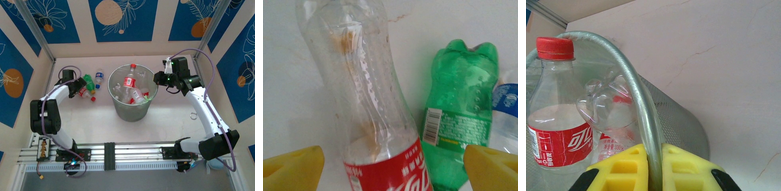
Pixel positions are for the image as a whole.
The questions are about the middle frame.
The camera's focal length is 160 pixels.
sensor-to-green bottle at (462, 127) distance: 4.9 inches
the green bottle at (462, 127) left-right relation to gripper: right
